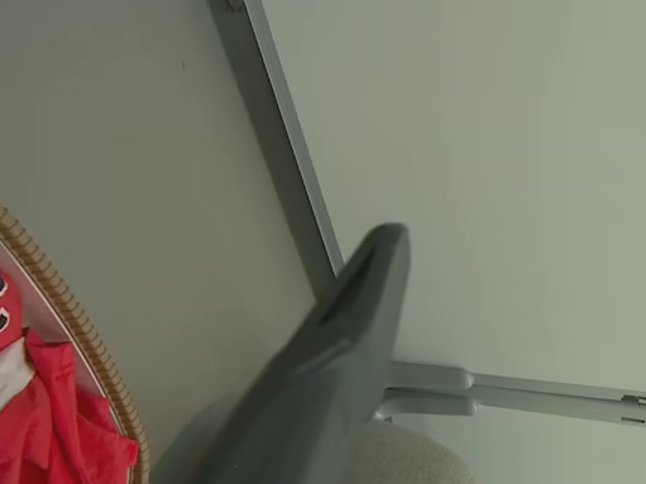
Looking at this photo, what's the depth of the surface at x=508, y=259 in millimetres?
752
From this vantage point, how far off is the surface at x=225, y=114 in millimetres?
772
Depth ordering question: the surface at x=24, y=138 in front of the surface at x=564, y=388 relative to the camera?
Yes.
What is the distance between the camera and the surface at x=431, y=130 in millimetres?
680
